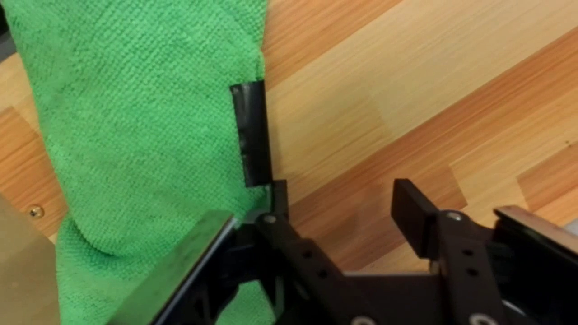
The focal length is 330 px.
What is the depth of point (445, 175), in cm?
18.5
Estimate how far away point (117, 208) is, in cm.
15.9
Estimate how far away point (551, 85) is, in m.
0.172
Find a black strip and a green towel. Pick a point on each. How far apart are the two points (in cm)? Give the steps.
Black strip: pixel (247, 91), depth ≈ 14.9 cm
Green towel: pixel (135, 62), depth ≈ 13.7 cm
Difference across the image ≈ 4.6 cm
Depth difference = 14.9 - 13.7 = 1.2 cm
Straight-line distance = √(difference across the image² + depth difference²) = √(4.6² + 1.2²) = 4.8 cm
